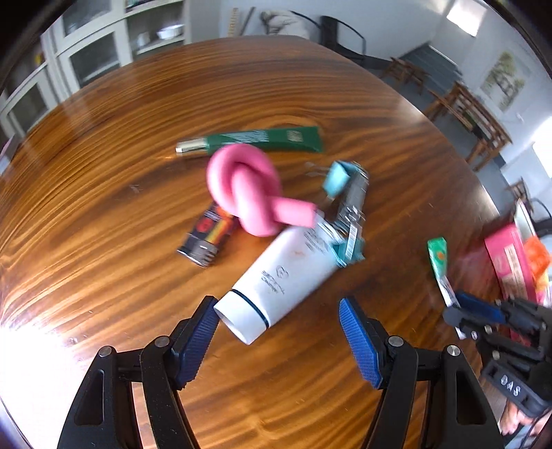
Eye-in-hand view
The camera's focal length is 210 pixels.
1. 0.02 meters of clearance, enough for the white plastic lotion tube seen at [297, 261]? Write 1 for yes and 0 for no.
0
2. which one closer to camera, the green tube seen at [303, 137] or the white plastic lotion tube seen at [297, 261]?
white plastic lotion tube
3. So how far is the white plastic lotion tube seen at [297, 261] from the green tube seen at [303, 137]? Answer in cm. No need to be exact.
11
